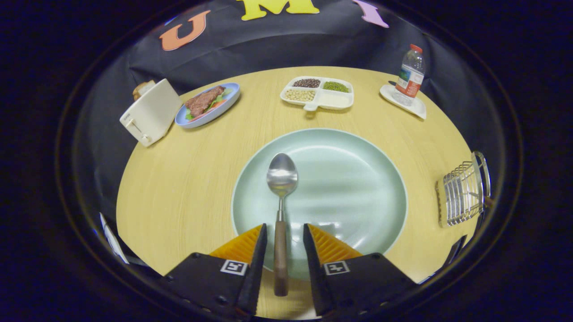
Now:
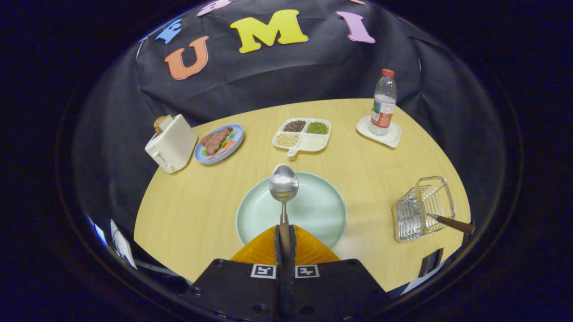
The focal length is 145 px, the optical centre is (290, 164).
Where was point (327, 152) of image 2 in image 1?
[353, 112]
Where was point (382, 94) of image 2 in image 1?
[409, 65]
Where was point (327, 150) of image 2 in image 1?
[353, 110]
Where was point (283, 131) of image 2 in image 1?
[293, 86]
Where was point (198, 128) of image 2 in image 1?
[186, 95]
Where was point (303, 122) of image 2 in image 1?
[317, 80]
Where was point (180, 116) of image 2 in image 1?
[164, 80]
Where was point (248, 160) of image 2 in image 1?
[247, 119]
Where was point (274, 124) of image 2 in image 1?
[279, 82]
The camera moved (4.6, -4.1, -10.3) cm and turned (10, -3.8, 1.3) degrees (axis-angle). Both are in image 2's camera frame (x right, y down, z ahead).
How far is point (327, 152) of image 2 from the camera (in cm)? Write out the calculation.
Match in image 1: (353, 112)
Lens distortion: too large to triangulate
Depth by eye ≈ 35.6 cm
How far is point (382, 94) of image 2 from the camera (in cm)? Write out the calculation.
Match in image 1: (409, 65)
Lens distortion: too large to triangulate
Depth by eye ≈ 26.0 cm
